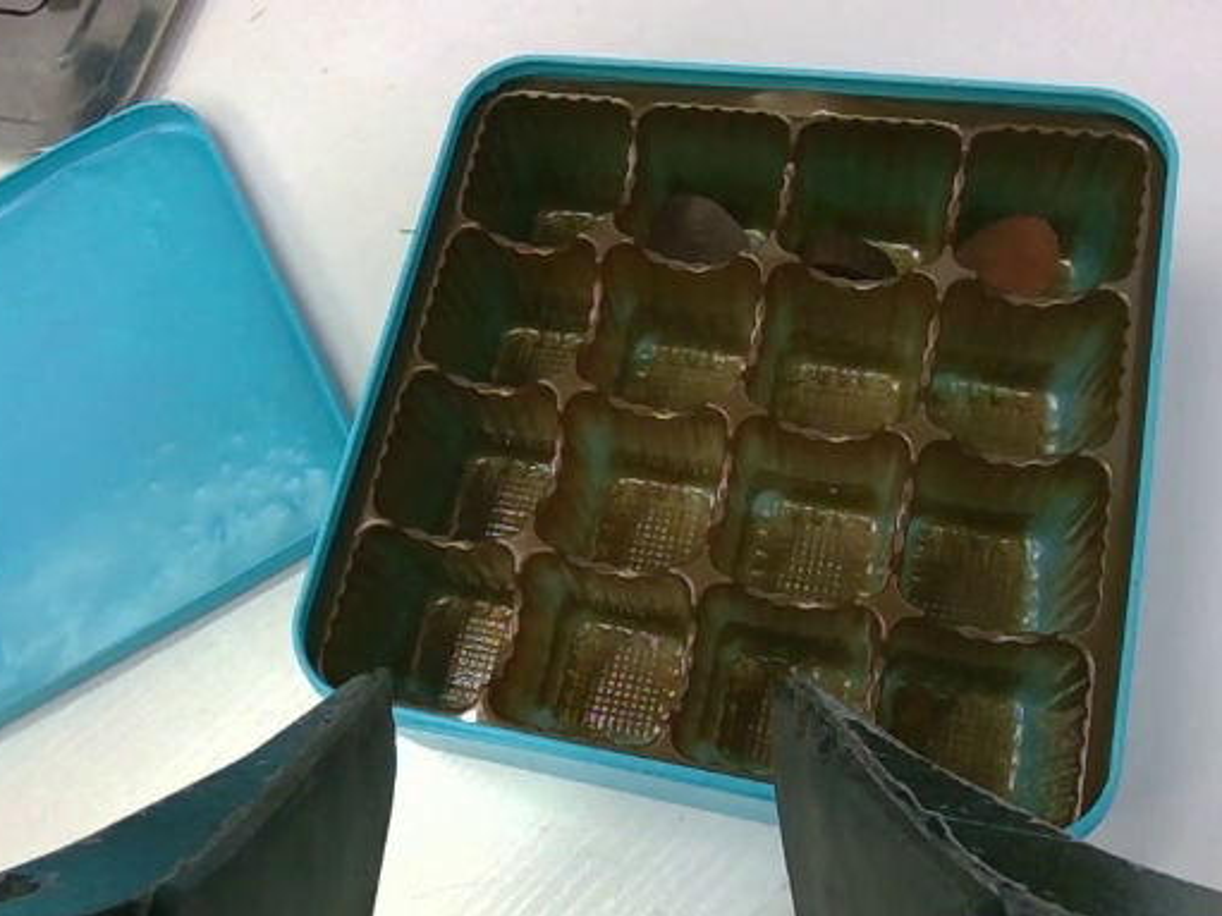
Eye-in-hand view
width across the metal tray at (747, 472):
18.0 centimetres
